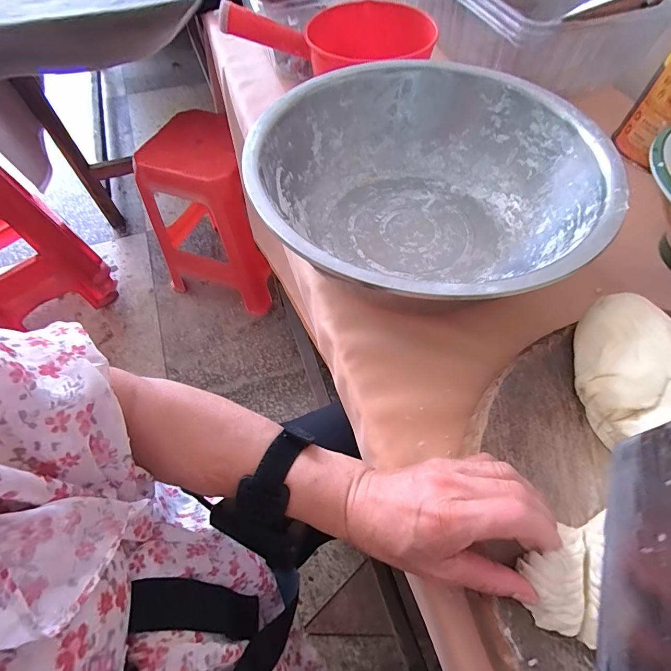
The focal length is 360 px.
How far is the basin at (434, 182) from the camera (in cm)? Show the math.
Edges: (241, 175), (627, 177)
Real span ≈ 40.2 cm
Span in the image = √((627 − 241)² + (177 − 175)²) = 386 px
Distance = focal length × real span / span in the image = 360 × 40.2 / 386 = 37.5 cm
